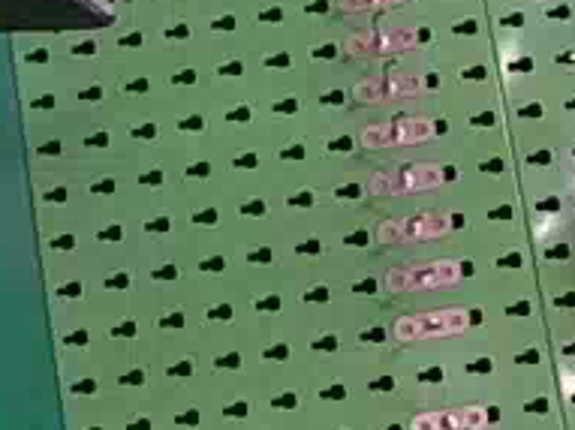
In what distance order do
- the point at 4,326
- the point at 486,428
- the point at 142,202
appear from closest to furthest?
the point at 486,428 < the point at 4,326 < the point at 142,202

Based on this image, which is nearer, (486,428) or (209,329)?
(486,428)

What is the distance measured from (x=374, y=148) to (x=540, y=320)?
0.805 ft

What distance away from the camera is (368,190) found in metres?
0.68

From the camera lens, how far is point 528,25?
66.5cm

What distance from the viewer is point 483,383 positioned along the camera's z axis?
2.040ft

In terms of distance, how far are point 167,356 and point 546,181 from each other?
42.8cm

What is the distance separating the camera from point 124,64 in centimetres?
74.9

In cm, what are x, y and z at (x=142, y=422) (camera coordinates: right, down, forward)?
(-14.6, 21.5, 70.0)

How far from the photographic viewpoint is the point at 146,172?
0.73 m

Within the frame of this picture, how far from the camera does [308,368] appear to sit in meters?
0.66

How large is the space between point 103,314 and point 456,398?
1.215ft

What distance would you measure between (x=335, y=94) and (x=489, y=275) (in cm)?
25.3

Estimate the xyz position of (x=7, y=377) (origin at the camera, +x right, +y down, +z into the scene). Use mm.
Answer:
(-252, 152, 653)

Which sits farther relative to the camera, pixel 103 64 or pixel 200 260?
pixel 103 64

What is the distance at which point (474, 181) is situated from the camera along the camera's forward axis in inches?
25.71

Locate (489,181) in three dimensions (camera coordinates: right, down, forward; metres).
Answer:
(0.206, -0.035, 0.650)

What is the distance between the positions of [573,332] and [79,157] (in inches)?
21.34

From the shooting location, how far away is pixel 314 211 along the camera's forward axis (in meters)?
0.68

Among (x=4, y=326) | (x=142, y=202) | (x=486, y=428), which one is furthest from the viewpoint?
(x=142, y=202)

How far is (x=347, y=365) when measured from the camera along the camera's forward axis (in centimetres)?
65.4

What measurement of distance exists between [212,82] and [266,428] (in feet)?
1.19

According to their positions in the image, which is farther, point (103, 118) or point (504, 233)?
point (103, 118)
